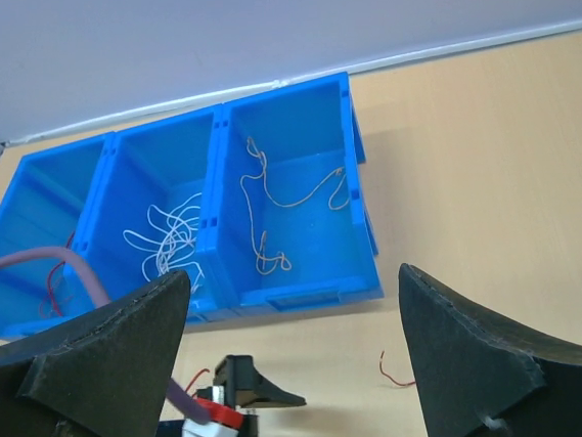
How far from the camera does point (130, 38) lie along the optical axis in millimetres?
624

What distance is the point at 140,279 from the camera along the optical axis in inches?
19.47

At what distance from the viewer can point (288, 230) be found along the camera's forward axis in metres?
0.492

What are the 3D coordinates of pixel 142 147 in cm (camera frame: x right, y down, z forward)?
(-19.2, -9.1, 53.0)

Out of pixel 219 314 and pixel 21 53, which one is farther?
pixel 21 53

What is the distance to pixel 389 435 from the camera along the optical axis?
0.347 metres

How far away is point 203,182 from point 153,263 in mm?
134

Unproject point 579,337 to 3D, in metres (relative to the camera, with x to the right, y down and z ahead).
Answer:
(0.253, 0.104, 0.340)

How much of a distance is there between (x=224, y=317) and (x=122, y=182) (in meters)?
0.211

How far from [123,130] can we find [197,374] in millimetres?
311

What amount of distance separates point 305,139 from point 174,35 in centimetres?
27.7

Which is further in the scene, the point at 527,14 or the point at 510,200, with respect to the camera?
the point at 527,14

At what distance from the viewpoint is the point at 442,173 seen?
47.1cm

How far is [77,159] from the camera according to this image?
54.8 cm

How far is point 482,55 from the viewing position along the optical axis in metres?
0.554

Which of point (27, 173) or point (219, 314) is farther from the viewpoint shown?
point (27, 173)

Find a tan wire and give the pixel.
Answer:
(286, 205)

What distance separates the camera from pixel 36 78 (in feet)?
2.307
